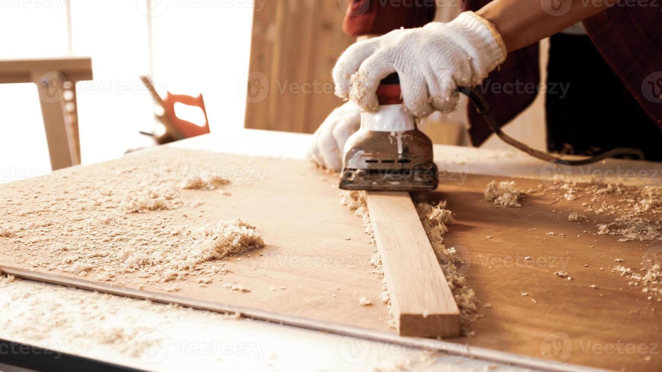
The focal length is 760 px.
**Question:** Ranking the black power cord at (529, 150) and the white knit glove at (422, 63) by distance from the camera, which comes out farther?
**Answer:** The black power cord.

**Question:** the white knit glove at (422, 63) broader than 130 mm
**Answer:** Nope.

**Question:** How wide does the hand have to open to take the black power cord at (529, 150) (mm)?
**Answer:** 9 mm.

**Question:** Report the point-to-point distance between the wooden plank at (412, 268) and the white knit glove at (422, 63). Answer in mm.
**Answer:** 276 mm.

